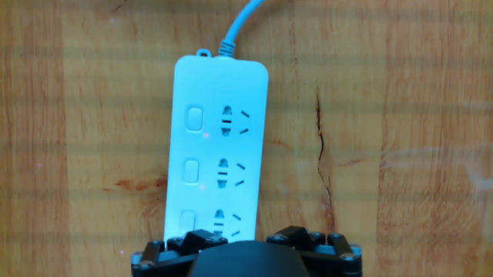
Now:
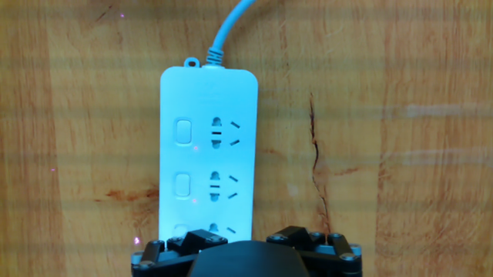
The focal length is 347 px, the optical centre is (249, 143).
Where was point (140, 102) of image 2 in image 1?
[152, 93]
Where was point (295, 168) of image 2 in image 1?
[301, 159]
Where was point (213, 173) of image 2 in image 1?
[222, 160]
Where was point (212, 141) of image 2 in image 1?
[222, 129]
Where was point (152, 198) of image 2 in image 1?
[162, 188]
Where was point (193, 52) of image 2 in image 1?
[206, 45]
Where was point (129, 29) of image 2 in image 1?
[143, 21]
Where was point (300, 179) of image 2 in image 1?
[306, 170]
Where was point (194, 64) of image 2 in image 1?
[206, 55]
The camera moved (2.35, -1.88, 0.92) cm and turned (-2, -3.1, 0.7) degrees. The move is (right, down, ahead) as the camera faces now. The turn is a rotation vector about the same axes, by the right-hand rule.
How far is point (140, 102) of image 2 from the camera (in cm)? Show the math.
Same point in image 1: (152, 93)
Lens distortion: small
Corrected for the turn = (152, 93) rotated by (2, 3.1, -0.7) degrees = (171, 82)
Shift in x = 171 - 140 = 31 px
Pixels from centre = 171 - 249 = -78 px
Depth = (focal length × move right - pixels from centre × move ahead) / shift = (347 × 2.35 - (-78) × 0.92) / 31 = (815.45 - (-71.76)) / 31 = 887.21 / 31 = 28.6 cm
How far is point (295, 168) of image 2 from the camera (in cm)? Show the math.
Same point in image 1: (301, 159)
Lens distortion: small
Corrected for the turn = (301, 159) rotated by (2, 3.1, -0.7) degrees = (320, 146)
Shift in x = 320 - 295 = 25 px
Pixels from centre = 320 - 249 = 71 px
Depth = (focal length × move right - pixels from centre × move ahead) / shift = (347 × 2.35 - 71 × 0.92) / 25 = (815.45 - 65.32) / 25 = 750.13 / 25 = 30.0 cm
